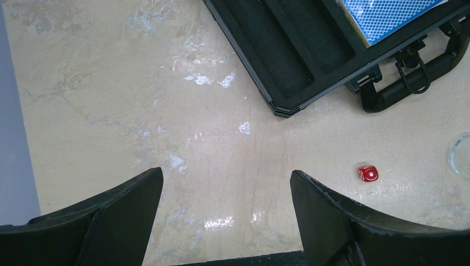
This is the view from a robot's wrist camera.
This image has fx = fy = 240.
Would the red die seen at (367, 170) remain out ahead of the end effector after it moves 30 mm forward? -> Yes
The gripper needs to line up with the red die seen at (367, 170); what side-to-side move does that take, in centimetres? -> right by 17.3
